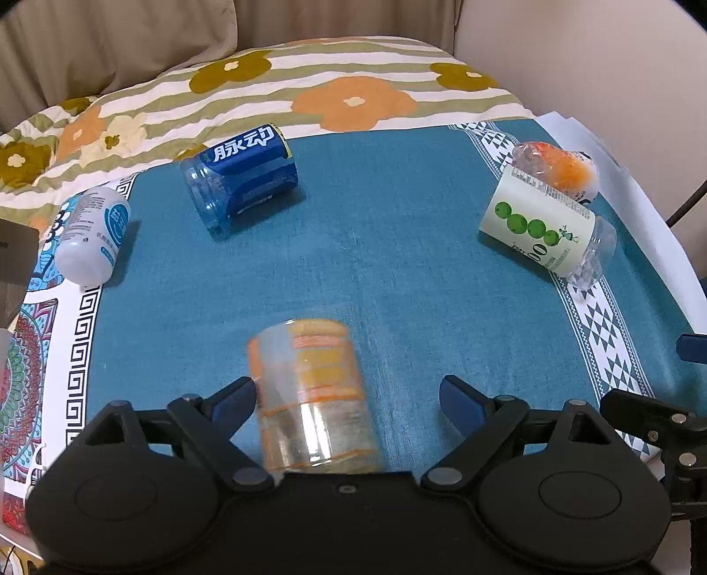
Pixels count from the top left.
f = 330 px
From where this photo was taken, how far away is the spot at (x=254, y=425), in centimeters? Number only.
19.0

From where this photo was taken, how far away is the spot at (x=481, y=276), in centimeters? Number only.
24.6

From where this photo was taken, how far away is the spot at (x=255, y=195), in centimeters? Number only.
24.7

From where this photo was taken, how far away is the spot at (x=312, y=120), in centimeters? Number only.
65.5

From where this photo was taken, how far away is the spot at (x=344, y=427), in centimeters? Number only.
13.6

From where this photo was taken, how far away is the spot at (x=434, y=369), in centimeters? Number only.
21.2

